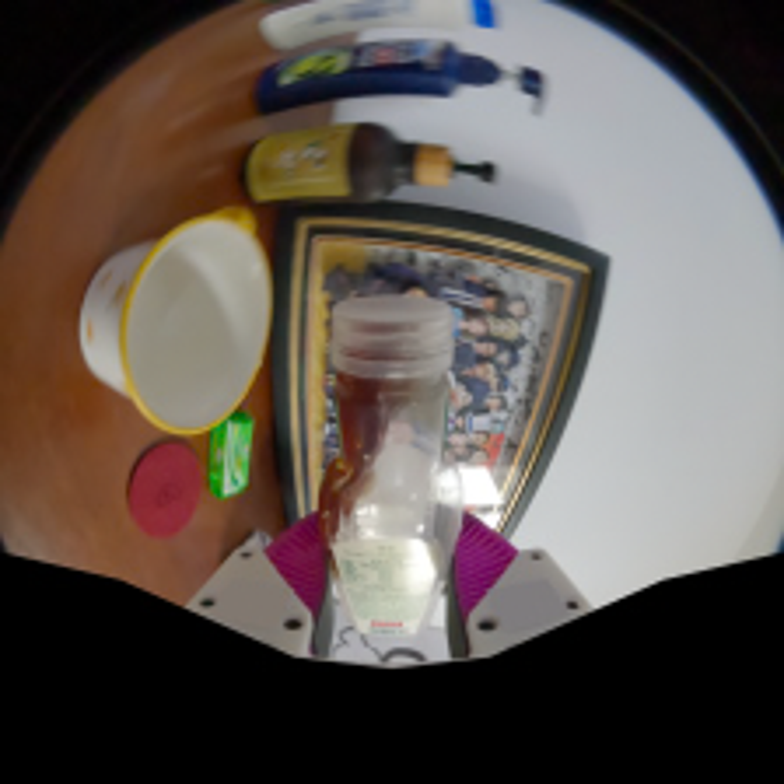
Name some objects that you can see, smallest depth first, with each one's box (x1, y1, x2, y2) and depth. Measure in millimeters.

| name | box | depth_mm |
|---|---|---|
| white pot with yellow rim | [80, 206, 273, 434] | 147 |
| brown pump bottle | [245, 122, 497, 203] | 163 |
| red round coaster | [130, 441, 203, 539] | 184 |
| green box | [210, 413, 256, 500] | 246 |
| framed group photo | [273, 203, 609, 536] | 285 |

